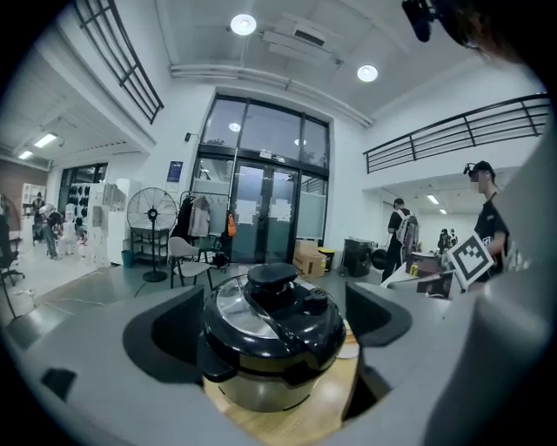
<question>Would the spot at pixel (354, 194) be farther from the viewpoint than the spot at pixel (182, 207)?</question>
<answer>Yep</answer>
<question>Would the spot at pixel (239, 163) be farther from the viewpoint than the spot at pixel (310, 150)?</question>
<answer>Nope</answer>
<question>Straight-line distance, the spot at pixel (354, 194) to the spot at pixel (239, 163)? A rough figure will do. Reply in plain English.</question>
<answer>~3.3 m</answer>
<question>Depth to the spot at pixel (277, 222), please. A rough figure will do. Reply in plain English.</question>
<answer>Close to 3.2 m.</answer>
